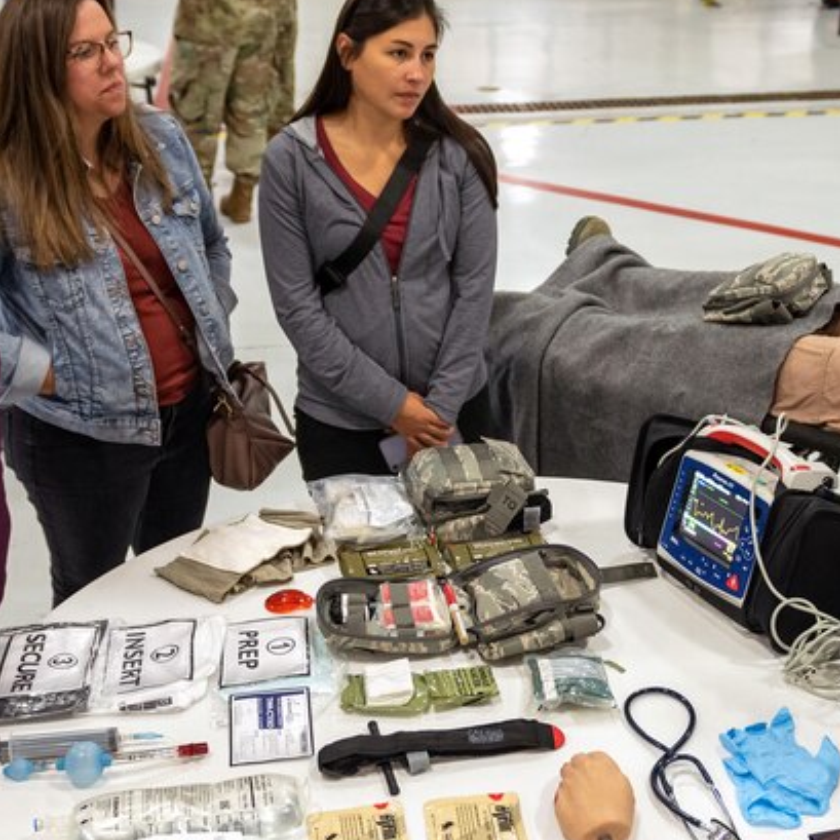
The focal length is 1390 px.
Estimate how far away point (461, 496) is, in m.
2.60
